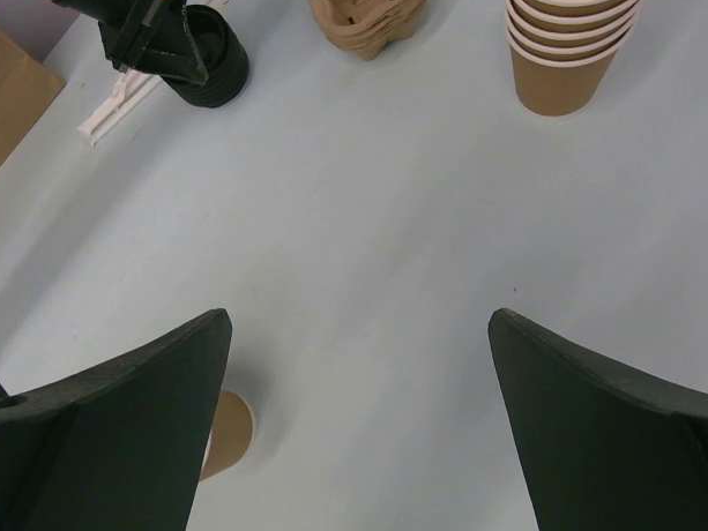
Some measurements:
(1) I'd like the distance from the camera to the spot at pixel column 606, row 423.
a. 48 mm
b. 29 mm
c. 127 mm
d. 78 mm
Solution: d
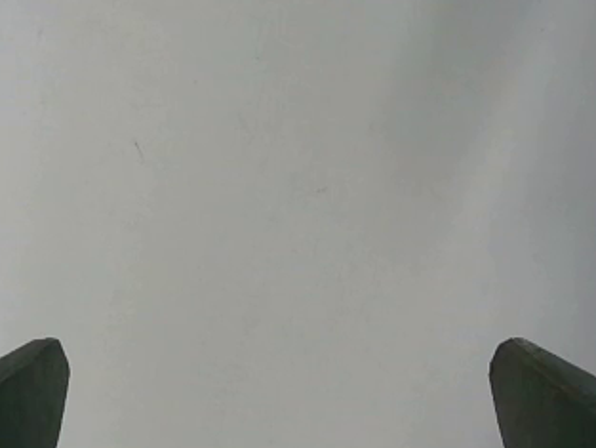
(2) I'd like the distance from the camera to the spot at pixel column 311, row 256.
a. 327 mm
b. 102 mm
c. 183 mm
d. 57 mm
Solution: a
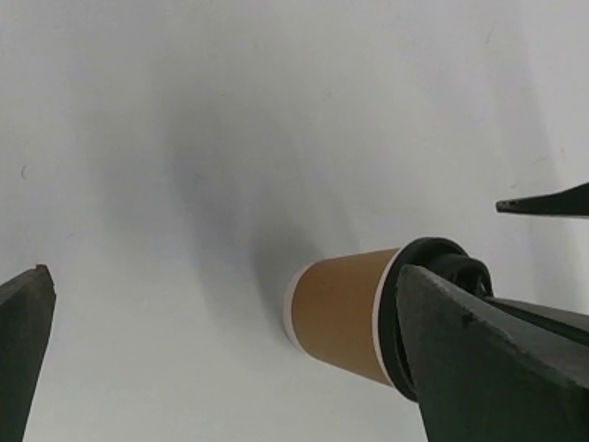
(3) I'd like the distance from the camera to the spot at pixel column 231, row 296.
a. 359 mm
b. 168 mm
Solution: a
